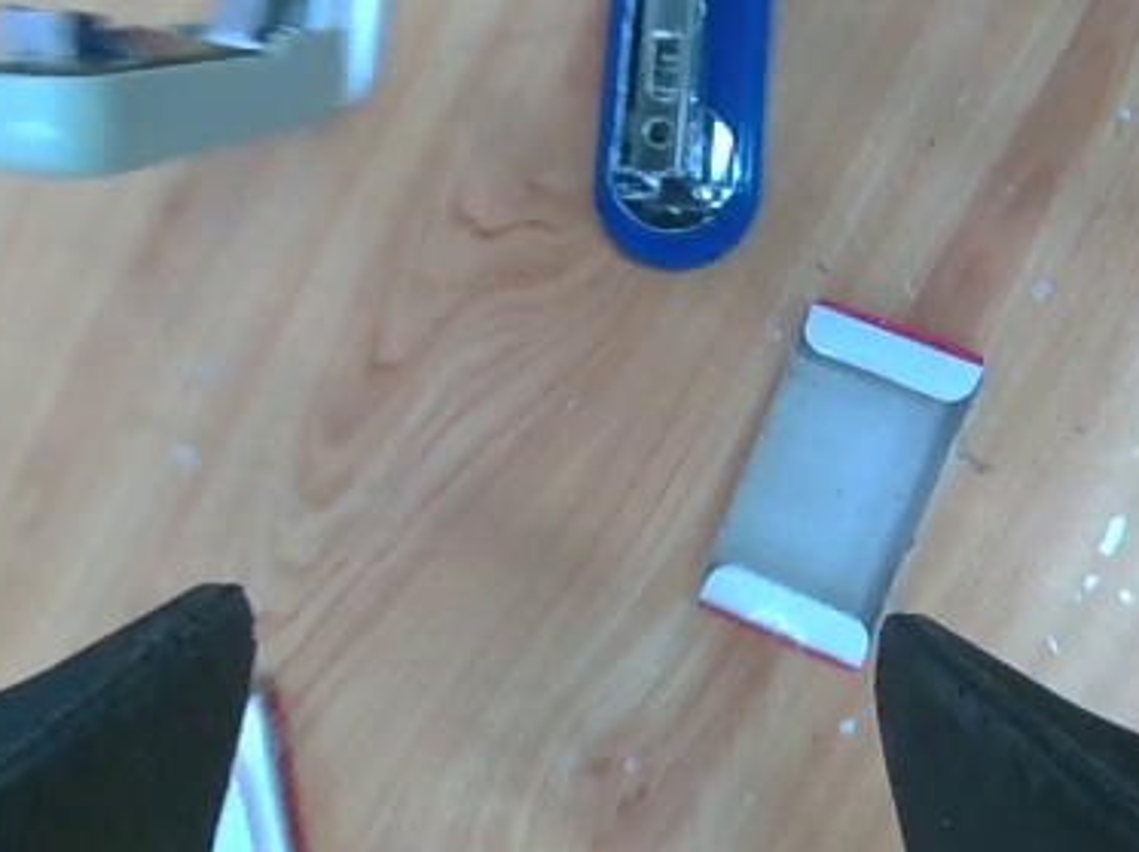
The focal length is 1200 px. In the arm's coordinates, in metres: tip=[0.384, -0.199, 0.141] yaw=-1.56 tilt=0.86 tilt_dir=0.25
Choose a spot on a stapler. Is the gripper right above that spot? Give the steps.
Stapler: at (682, 111)
Where the gripper would land: (712, 533)
Offset right in the picture ~ -0.005 m
Offset up in the picture ~ 0.088 m
Picture right, in the arm's axes = (cos(yaw), sin(yaw)) = (cos(-1.56), sin(-1.56)) = (0.011, -1.000)
Picture up, in the arm's axes = (-sin(yaw), cos(yaw)) = (1.000, 0.011)
Move = offset right * picture right + offset up * picture up = -0.005 * (0.011, -1.000) + 0.088 * (1.000, 0.011) = (0.088, 0.006) m
New position = tip + move = (0.384, -0.199) + (0.088, 0.006) = (0.472, -0.193) m
Length of the move = sqrt(0.088**2 + 0.006**2) = 0.088 m
Lined up (within 0.02 m)? 0.088 >= 0.02, so no
